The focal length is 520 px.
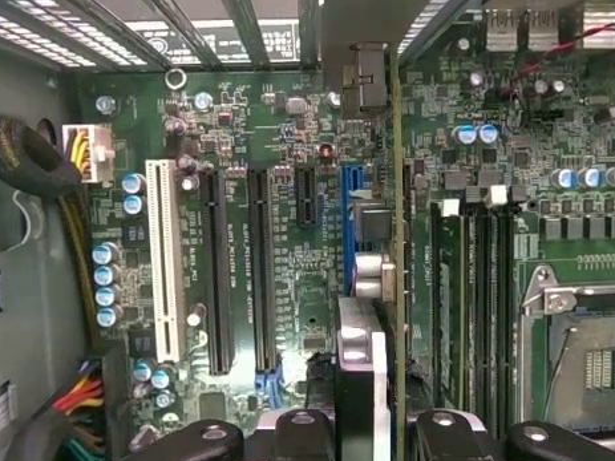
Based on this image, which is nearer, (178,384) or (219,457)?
(219,457)

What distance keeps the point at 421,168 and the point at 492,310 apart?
0.07 metres

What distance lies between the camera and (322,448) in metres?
0.10

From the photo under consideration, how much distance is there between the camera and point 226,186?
23.1 centimetres

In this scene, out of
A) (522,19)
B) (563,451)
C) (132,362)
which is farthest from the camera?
(132,362)

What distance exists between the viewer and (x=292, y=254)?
23.4cm

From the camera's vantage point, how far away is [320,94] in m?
0.23

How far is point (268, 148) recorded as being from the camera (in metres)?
0.23

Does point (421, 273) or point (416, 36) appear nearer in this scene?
point (416, 36)

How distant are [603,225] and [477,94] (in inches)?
3.22

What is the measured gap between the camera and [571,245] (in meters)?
0.23

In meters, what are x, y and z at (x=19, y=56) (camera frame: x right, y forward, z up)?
(-0.102, 0.188, 0.062)

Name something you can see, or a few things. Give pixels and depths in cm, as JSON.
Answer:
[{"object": "empty processor socket", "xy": [598, 358], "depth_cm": 24.0}, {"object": "motherboard", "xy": [314, 146], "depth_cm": 23.0}]

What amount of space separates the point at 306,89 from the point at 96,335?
0.14 metres

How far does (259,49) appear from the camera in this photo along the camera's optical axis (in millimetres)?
196

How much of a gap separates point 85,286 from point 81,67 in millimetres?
92

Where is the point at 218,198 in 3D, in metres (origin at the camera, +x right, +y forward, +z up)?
(-0.038, 0.226, 0.014)

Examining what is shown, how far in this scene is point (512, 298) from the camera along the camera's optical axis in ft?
0.77
